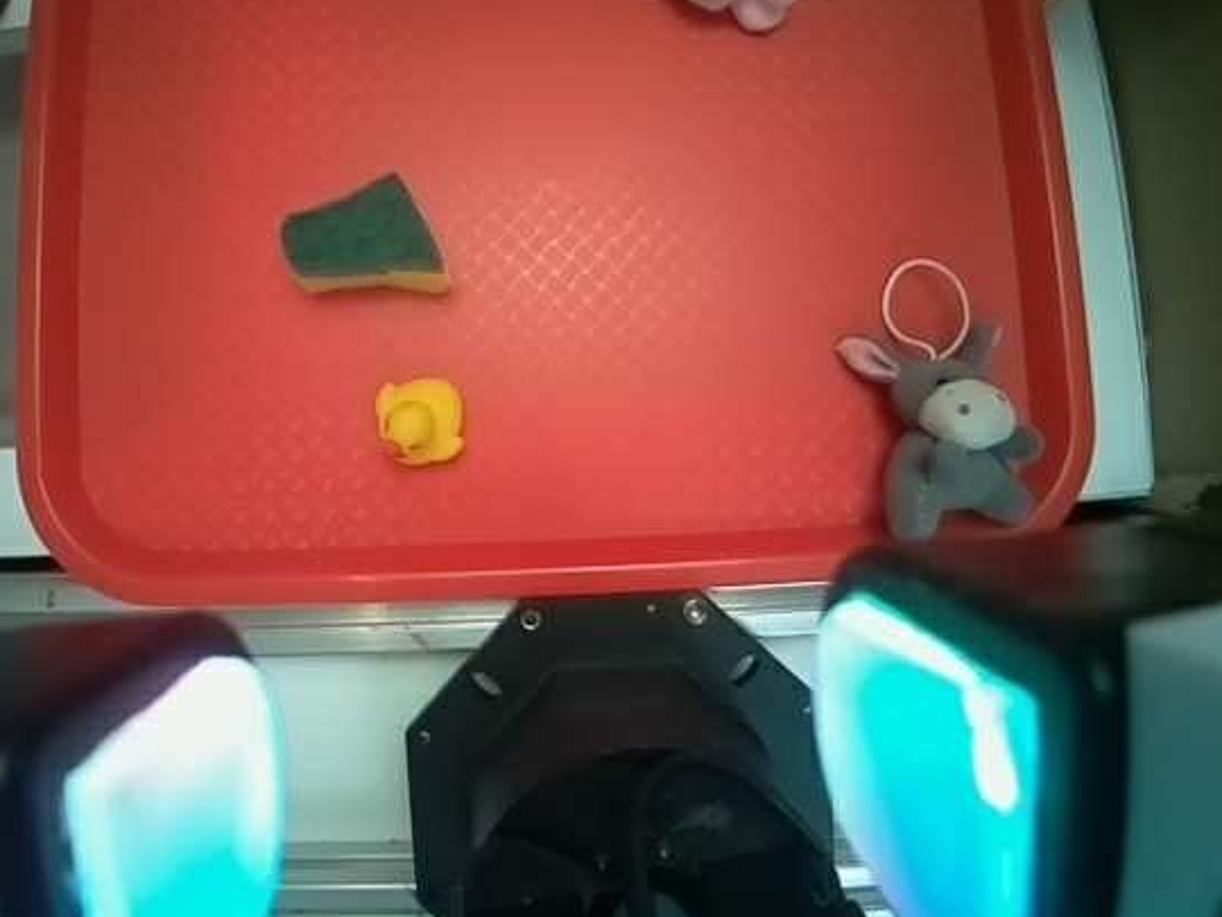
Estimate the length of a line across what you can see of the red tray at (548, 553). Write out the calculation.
Physical span ≈ 41.5 cm
Opposite edges: (20, 233), (1070, 195)
Span in pixels = √((1070 - 20)² + (233 - 195)²) = 1051 px
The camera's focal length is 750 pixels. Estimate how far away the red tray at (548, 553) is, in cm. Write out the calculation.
Distance from the camera = focal length × physical span / span in pixels = 750 × 41.5 / 1051 = 29.6 cm
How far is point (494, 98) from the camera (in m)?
0.301
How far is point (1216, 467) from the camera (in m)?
0.278
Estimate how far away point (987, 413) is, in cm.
25.3
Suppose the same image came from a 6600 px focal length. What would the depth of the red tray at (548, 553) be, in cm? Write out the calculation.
Distance from the camera = focal length × physical span / span in pixels = 6600 × 41.5 / 1051 = 260.6 cm
